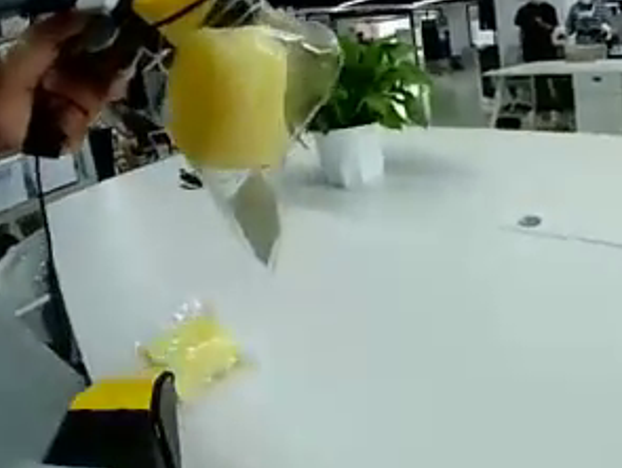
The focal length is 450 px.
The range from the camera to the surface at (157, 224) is 1.00 m.
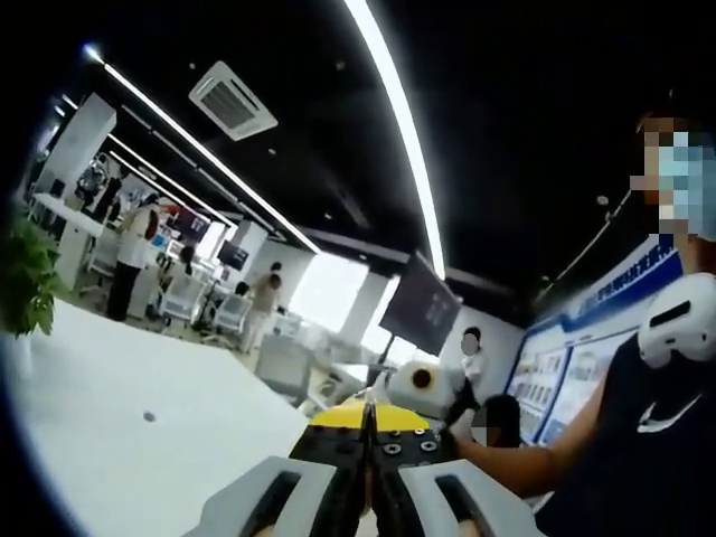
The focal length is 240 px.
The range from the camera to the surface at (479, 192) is 2.00 m.
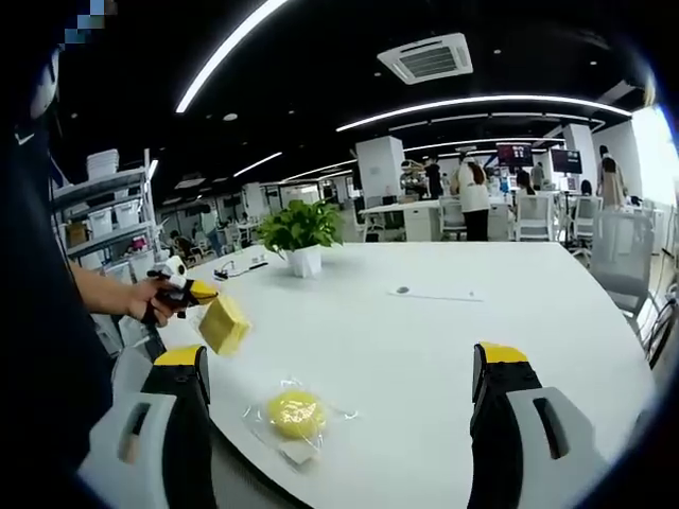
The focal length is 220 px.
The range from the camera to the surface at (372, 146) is 5.42 m.
